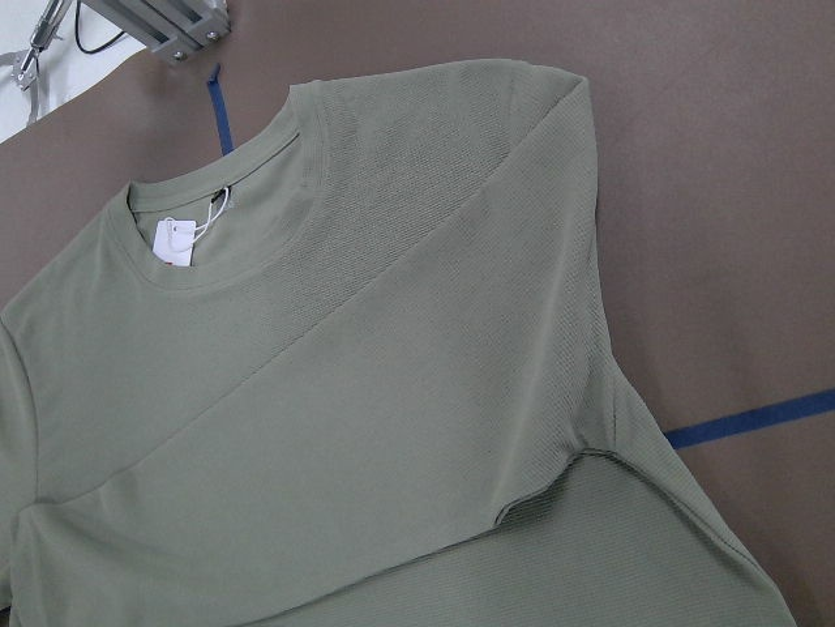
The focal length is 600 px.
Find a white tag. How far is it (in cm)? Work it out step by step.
Pixel: (180, 227)
Opposite edges: (170, 263), (176, 220)
Apparent span = √((176 - 170)² + (263 - 220)²) = 43 px
True span ≈ 3.4 cm
Depth = focal length × true span / apparent span = 600 × 3.4 / 43 = 47.4 cm
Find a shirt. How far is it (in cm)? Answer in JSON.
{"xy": [367, 417], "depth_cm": 38.4}
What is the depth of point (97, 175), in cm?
50.8
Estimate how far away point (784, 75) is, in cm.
32.5
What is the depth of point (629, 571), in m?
0.318
